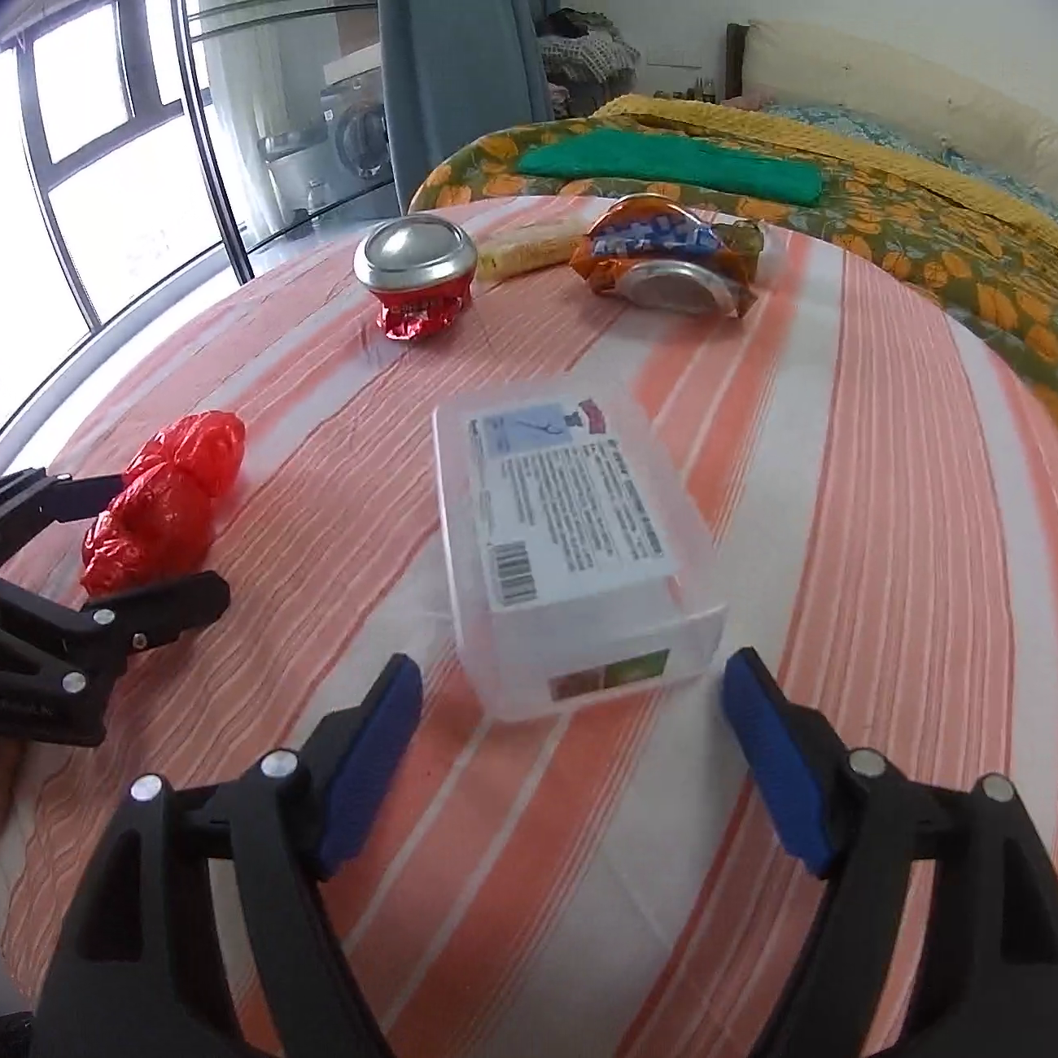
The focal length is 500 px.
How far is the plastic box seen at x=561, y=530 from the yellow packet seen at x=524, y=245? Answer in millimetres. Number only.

227

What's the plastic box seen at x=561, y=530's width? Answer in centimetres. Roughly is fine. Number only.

6

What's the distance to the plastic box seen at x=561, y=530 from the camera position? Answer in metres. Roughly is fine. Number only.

0.11

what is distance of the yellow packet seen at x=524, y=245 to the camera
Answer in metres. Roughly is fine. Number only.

0.26

